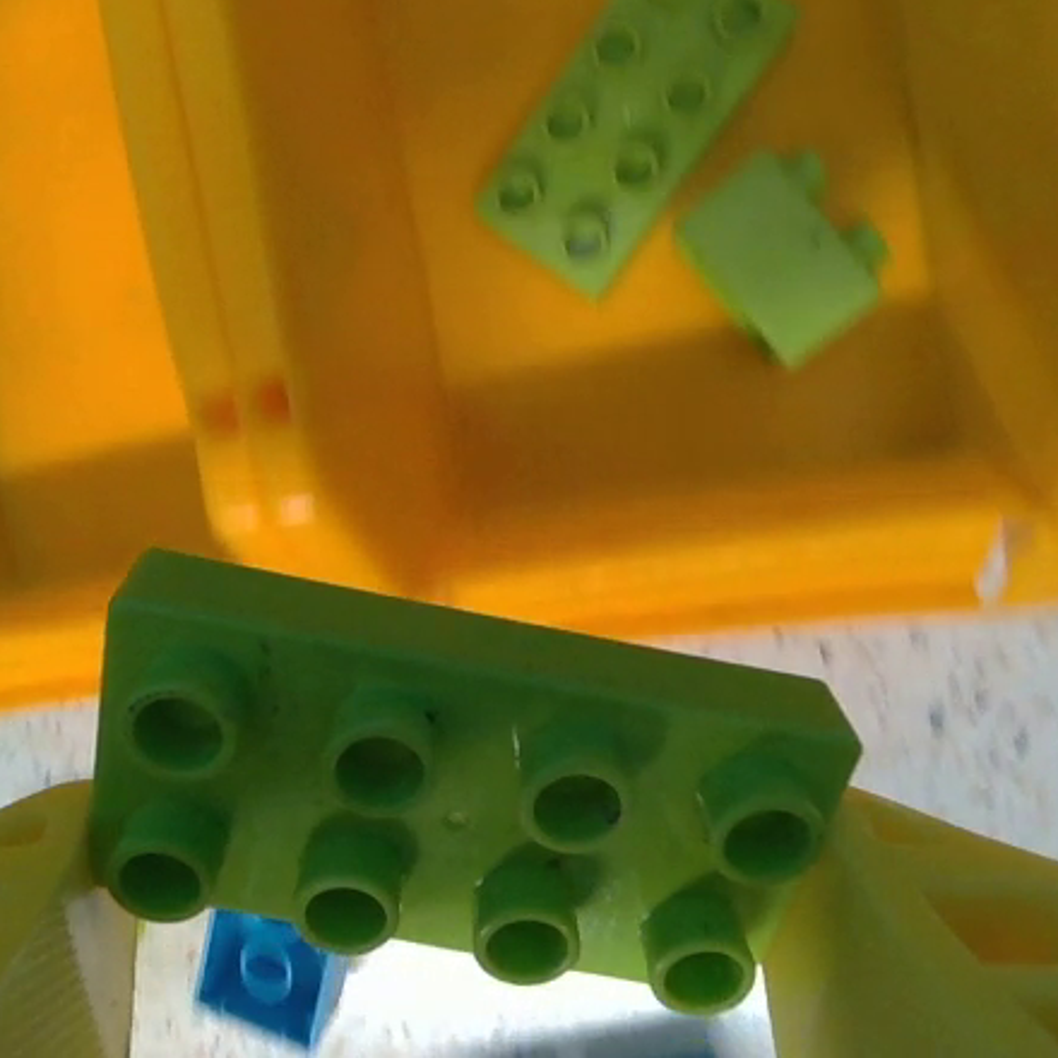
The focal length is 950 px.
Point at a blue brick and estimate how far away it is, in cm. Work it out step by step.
Position in the image: (268, 979)
Opposite edges: (205, 946), (335, 1003)
Span in the image = √((335 - 205)² + (1003 - 946)²) = 142 px
True span ≈ 3.3 cm
Distance = focal length × true span / span in the image = 950 × 3.3 / 142 = 22.1 cm
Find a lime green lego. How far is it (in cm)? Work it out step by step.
Position in the image: (357, 768)
Opposite edges: (99, 723), (807, 864)
Span in the image = √((807 - 99)² + (864 - 723)²) = 722 px
True span ≈ 6.0 cm
Distance = focal length × true span / span in the image = 950 × 6.0 / 722 = 7.9 cm
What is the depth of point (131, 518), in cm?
23.1
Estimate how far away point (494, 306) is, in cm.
20.0
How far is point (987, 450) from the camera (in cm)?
16.3
